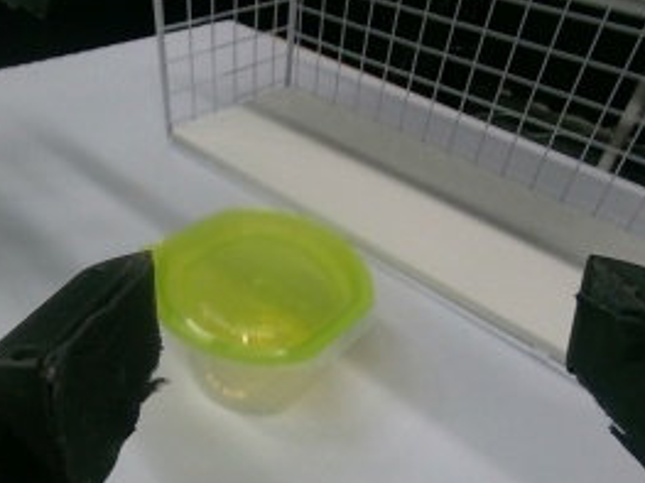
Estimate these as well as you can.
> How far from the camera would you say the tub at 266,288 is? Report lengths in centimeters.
26.1 centimeters.
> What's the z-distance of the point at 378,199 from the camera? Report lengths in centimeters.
40.4 centimeters.
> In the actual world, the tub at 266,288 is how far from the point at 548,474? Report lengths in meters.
0.164 meters.
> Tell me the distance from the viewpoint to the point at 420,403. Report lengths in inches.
11.0 inches.
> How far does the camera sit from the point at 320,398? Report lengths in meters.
0.276 meters.
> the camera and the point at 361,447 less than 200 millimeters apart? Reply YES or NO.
NO.
